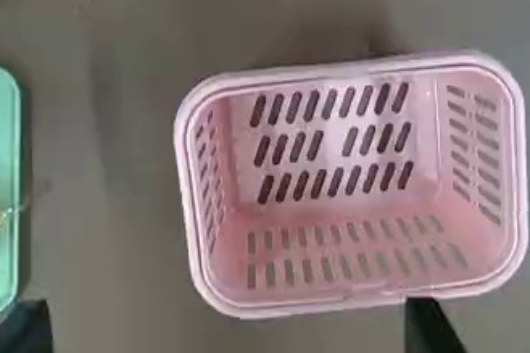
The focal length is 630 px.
Question: I need the width of the small pink basket.
(1) 11 inches
(2) 8 inches
Answer: (1)

Question: How far away from the viewer does the small pink basket sit?
(1) 17 inches
(2) 39 inches
(3) 26 inches
Answer: (3)

